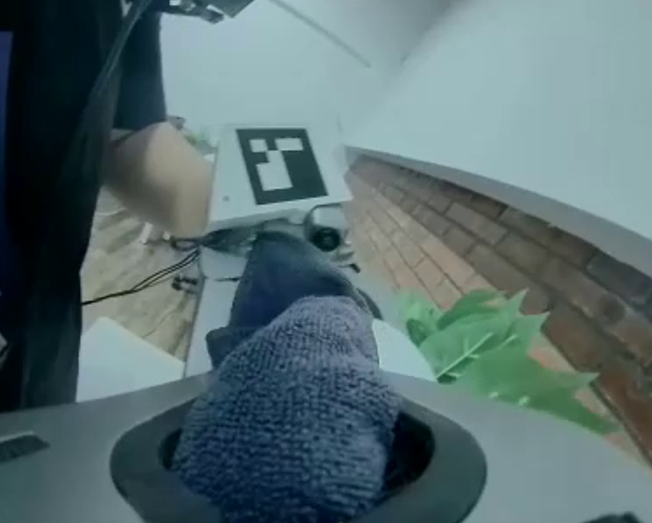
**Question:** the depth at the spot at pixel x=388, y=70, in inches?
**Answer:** 77.5 inches

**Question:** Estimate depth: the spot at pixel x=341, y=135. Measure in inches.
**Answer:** 87.8 inches

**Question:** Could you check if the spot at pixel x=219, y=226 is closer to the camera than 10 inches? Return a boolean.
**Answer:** true

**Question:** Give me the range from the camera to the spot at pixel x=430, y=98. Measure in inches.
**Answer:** 36.1 inches

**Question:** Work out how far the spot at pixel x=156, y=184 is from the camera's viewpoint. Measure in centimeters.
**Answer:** 22.9 centimeters

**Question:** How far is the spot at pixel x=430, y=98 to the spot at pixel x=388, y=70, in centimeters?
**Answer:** 146.6 centimeters

